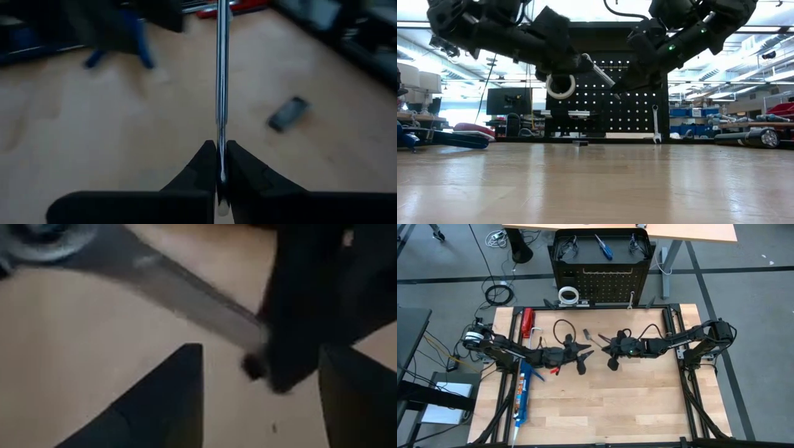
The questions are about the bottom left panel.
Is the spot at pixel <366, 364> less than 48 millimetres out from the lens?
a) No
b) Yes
a) No
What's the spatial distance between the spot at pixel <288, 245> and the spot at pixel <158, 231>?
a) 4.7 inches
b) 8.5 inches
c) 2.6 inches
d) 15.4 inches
d) 15.4 inches
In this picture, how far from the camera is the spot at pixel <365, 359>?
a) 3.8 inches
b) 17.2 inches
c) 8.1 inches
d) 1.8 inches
a) 3.8 inches
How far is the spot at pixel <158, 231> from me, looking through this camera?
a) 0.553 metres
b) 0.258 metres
a) 0.553 metres
